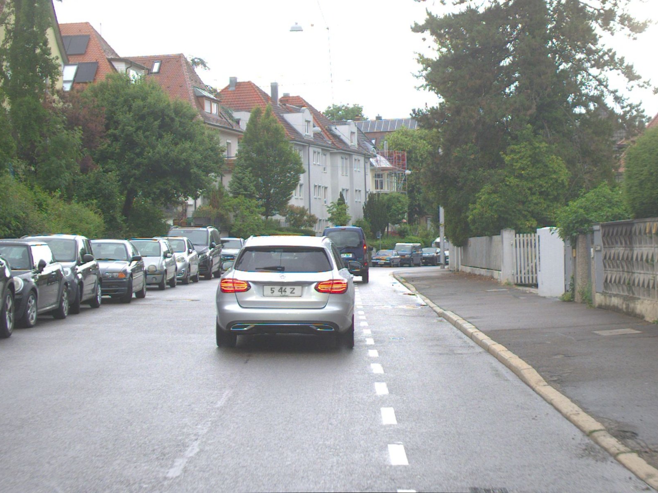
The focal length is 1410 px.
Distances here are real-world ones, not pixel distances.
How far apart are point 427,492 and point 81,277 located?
19.0 meters

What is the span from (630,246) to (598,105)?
77.5 ft

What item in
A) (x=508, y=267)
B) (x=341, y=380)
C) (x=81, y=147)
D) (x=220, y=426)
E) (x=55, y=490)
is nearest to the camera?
(x=55, y=490)

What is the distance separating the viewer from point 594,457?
9.63 meters

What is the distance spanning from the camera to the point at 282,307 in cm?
1689

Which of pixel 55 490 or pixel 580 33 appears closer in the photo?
pixel 55 490

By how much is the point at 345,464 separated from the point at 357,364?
7131 mm

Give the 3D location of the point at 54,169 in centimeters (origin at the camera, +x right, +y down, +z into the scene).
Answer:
(-1023, -285, 5261)

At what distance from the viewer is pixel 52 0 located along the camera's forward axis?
167ft

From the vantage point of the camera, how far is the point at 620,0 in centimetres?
4438

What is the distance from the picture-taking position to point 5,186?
3891cm

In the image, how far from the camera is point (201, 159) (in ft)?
210

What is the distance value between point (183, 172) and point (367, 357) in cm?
4795

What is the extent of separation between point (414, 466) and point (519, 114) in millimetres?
33595

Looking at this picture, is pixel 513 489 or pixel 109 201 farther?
pixel 109 201

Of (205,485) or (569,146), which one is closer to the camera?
(205,485)

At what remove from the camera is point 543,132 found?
4152 centimetres

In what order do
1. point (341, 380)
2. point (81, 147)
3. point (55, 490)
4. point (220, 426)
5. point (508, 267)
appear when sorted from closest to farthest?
point (55, 490) < point (220, 426) < point (341, 380) < point (508, 267) < point (81, 147)

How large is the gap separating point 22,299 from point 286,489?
12.8 metres

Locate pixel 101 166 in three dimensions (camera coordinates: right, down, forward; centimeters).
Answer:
(-913, -321, 5664)

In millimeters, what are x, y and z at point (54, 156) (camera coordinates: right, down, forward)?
(-10343, -3377, 53216)

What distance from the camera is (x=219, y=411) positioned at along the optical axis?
11907 mm

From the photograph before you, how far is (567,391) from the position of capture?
43.0 ft
